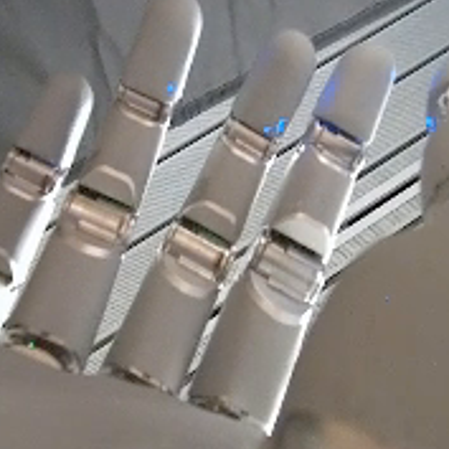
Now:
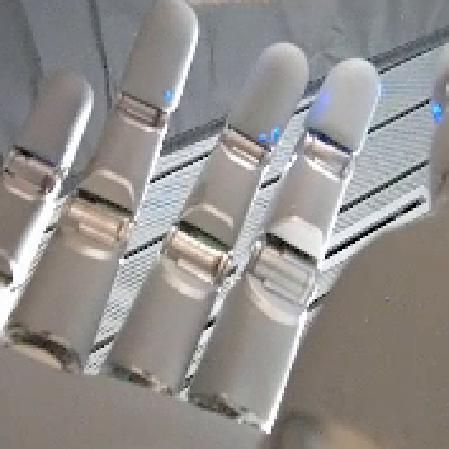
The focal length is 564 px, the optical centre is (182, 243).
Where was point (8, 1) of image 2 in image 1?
out of view
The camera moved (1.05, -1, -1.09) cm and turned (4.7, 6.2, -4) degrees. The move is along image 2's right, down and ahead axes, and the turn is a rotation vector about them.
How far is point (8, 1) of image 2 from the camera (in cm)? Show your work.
In image 1: out of view, so can't triangulate
Depth by eye ≈ 59.9 cm
